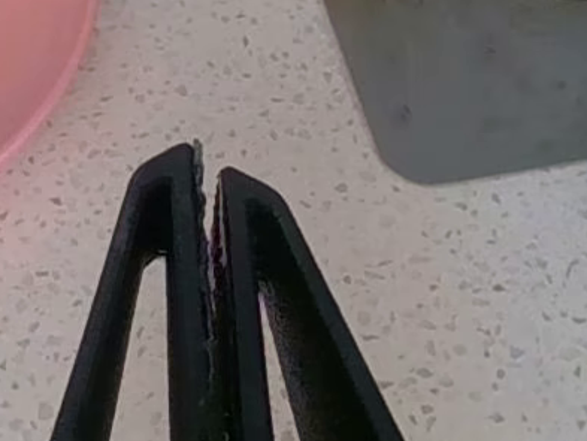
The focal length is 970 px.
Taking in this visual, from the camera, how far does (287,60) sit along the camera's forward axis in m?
0.340

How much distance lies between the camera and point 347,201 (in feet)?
1.037

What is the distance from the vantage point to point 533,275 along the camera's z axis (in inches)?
12.34

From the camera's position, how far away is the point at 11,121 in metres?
0.296

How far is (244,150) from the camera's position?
0.320m

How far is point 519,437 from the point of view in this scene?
0.945ft

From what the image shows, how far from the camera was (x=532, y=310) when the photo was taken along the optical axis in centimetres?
30.9
